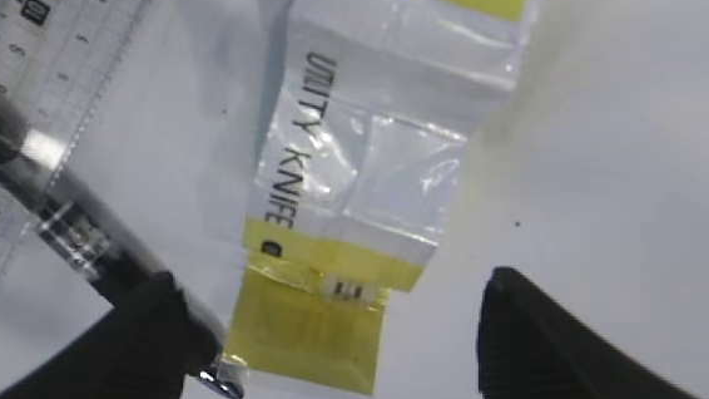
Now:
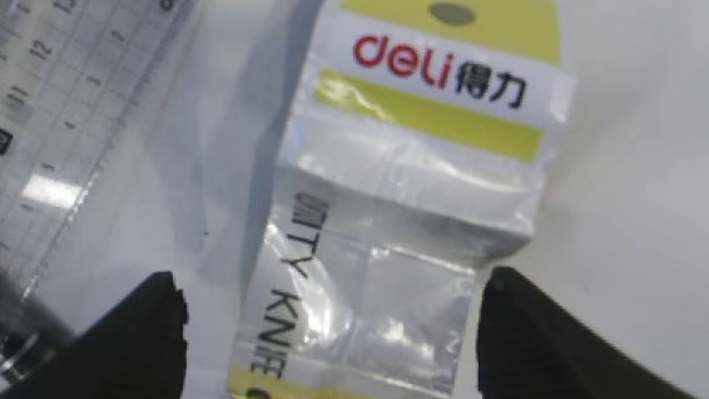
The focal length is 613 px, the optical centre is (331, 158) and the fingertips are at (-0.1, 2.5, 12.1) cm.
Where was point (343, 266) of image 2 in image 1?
[348, 131]
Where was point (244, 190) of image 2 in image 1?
[259, 69]
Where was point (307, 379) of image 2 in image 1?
[315, 228]
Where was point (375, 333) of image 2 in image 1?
[375, 187]
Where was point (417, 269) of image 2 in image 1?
[415, 132]
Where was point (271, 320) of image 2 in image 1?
[283, 173]
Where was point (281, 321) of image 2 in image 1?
[292, 175]
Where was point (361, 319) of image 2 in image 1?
[363, 174]
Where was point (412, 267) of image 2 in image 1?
[410, 131]
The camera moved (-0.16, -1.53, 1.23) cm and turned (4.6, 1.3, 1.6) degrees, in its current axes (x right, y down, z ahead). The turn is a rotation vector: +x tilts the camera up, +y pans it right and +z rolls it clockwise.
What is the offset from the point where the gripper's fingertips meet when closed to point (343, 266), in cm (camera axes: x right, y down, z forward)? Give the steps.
In image 1: (348, 131)
Lens distortion: small
Without the rotation = (348, 131) rotated by (-4.6, -1.3, -1.6) degrees = (334, 180)
Disparity in y = 180 - 266 = -86 px
Pixels from centre = 180 - 158 = 22 px
Depth = (focal length * move down - pixels from centre * move ahead) / disparity = (613 * (-1.53) - 22 * 1.23) / (-86) = (-937.89 - 27.06) / (-86) = -964.95 / (-86) = 11.2 cm
Right of the camera = (x - centre x) * depth / focal length = (343 - 331) * 11.2 / 613 = 0.2 cm
Down from the camera = (y - centre y) * depth / focal length = (266 - 158) * 11.2 / 613 = 2.0 cm
Offset = (right, down, depth) - fingertips = (0.2, 2.0, 11.2) - (-0.1, 2.5, 12.1) = (0.3, -0.5, -0.9) cm
If I closed now, would that point be between the fingertips? yes
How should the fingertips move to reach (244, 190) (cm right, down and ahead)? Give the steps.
In image 1: (259, 69)
Lens distortion: small
Without the rotation = (259, 69) rotated by (-4.6, -1.3, -1.6) degrees = (244, 121)
Disparity in y = 121 - 190 = -69 px
Pixels from centre = 121 - 158 = -37 px
Depth = (focal length * move down - pixels from centre * move ahead) / disparity = (613 * (-1.53) - (-37) * 1.23) / (-69) = (-937.89 - (-45.51)) / (-69) = -892.38 / (-69) = 12.9 cm
Right of the camera = (x - centre x) * depth / focal length = (244 - 331) * 12.9 / 613 = -1.8 cm
Down from the camera = (y - centre y) * depth / focal length = (190 - 158) * 12.9 / 613 = 0.7 cm
Offset = (right, down, depth) - fingertips = (-1.8, 0.7, 12.9) - (-0.1, 2.5, 12.1) = (-1.7, -1.8, 0.8) cm
If I closed now, would that point be between the fingertips? no
